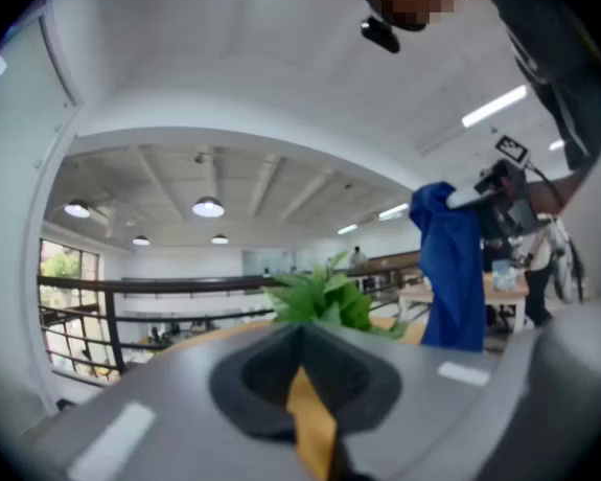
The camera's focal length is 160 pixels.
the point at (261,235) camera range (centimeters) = 675
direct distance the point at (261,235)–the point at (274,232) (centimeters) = 59
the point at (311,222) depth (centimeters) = 736
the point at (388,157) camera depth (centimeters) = 210
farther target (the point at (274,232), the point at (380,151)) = point at (274,232)
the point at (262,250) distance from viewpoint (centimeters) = 669
